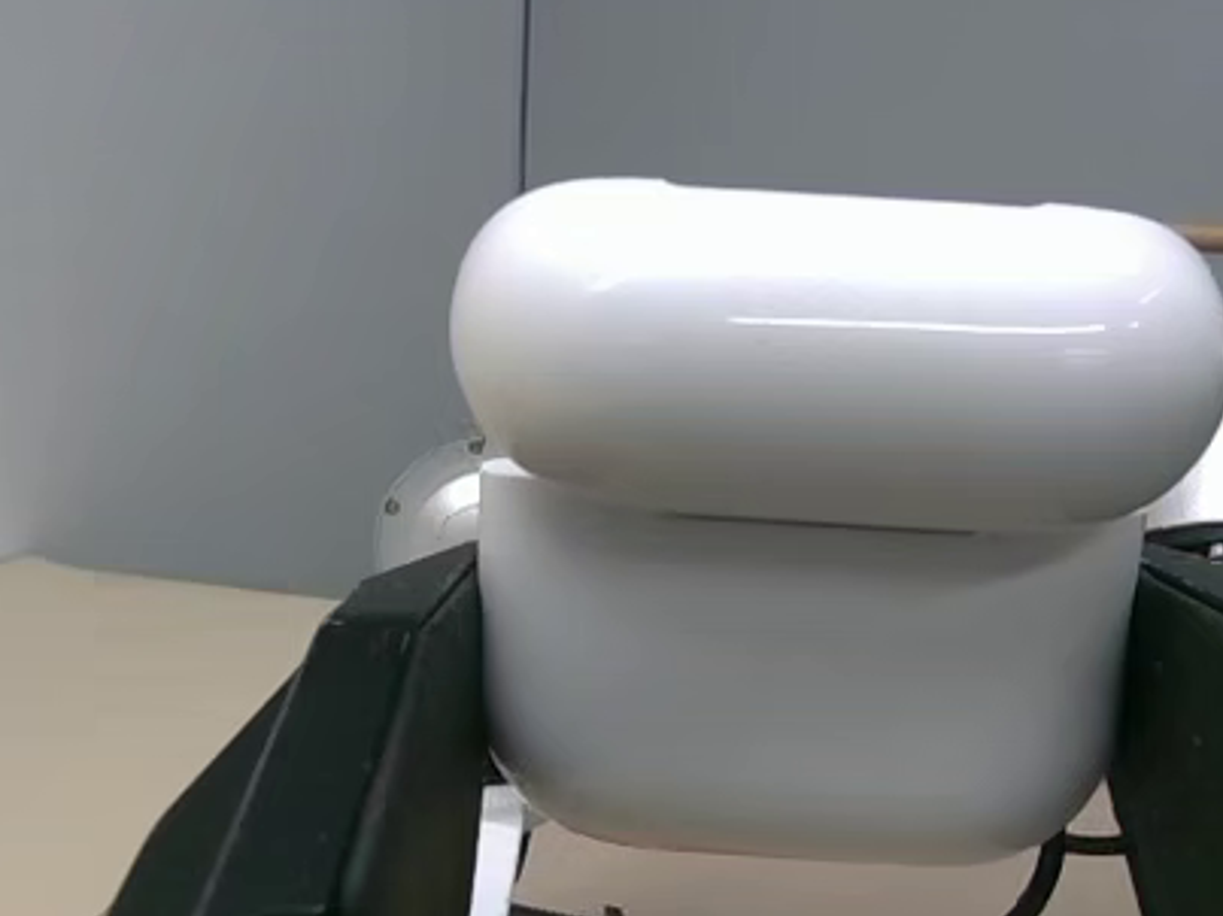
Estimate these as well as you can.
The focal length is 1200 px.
From this vantage point, how far off is the white case near <814, 577> (metres)? Answer: 0.085 metres.
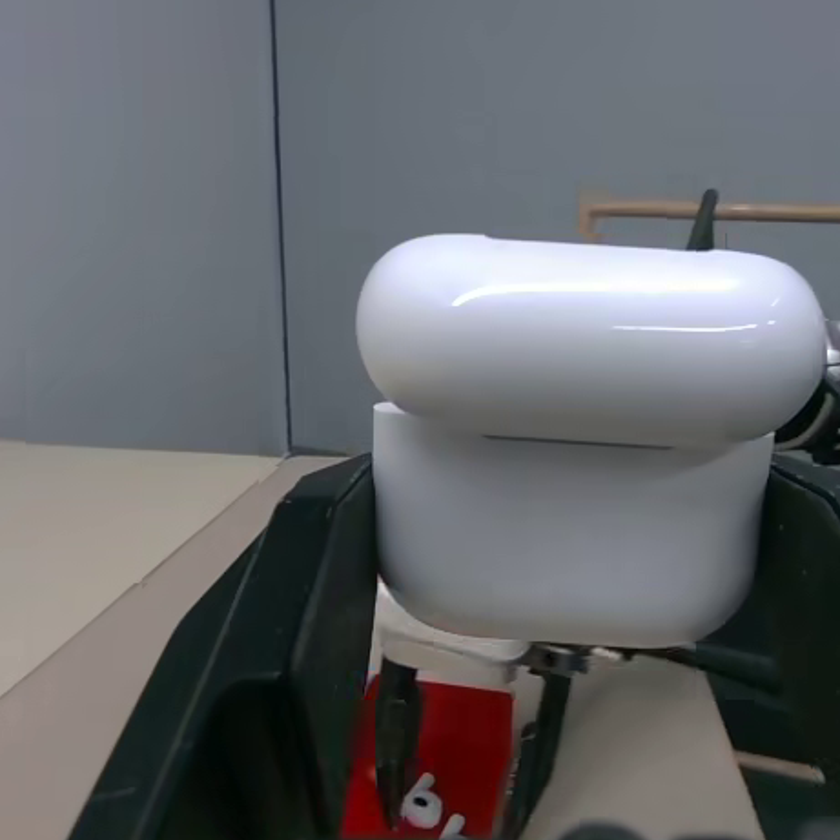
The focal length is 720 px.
From this vantage point, how far off is the case near <574, 478> (metres)? Answer: 0.083 metres.
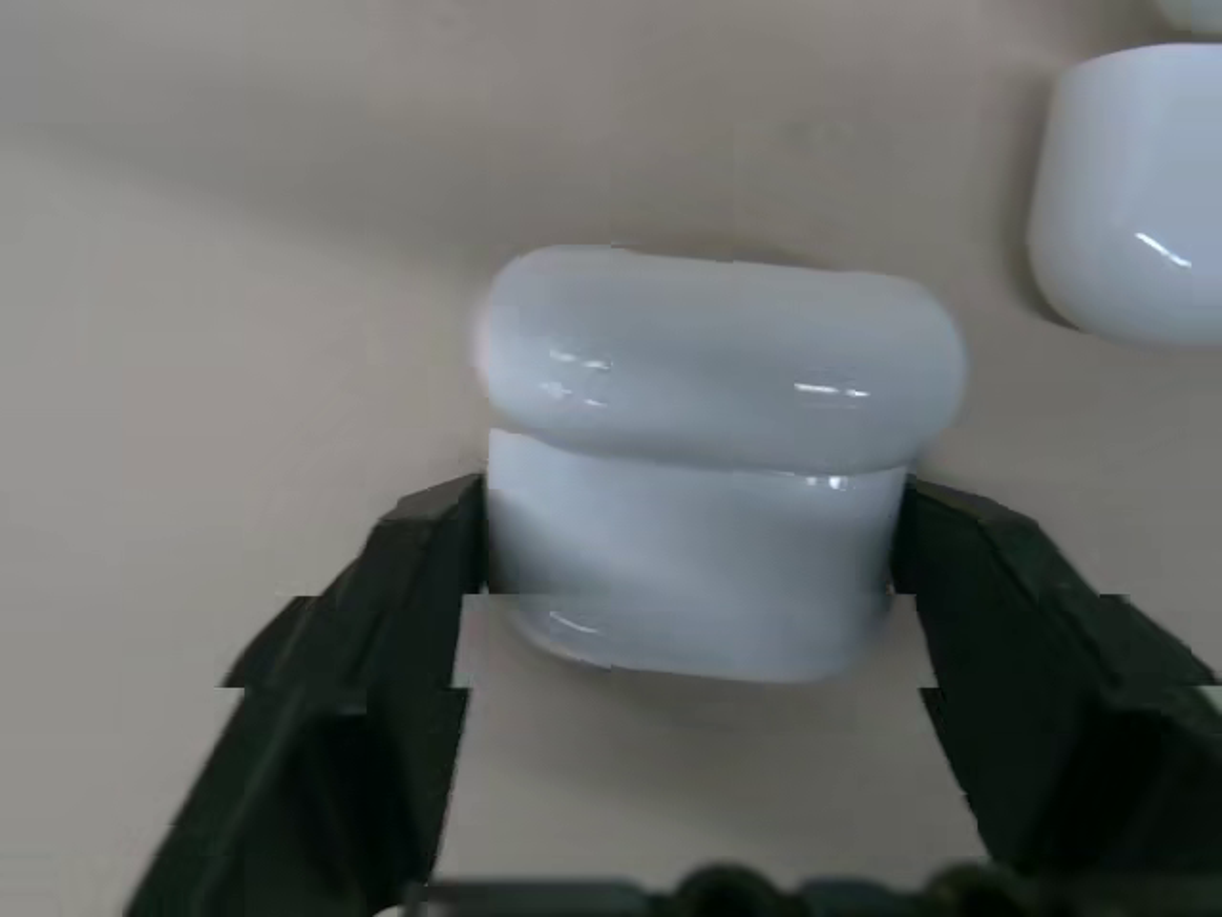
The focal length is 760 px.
From this vantage point, how far off is the white case near <716, 480> (metres)? Answer: 0.085 metres.
